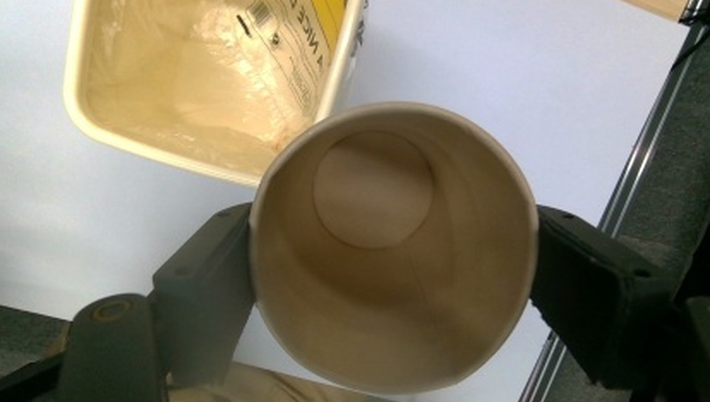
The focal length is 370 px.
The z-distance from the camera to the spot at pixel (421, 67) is 37.2 cm.
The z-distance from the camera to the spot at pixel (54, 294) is 39.9 cm.
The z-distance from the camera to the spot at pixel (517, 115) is 38.9 cm.
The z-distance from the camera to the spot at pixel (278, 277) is 9.3 cm.
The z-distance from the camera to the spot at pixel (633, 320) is 6.3 cm.
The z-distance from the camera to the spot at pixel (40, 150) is 36.5 cm.
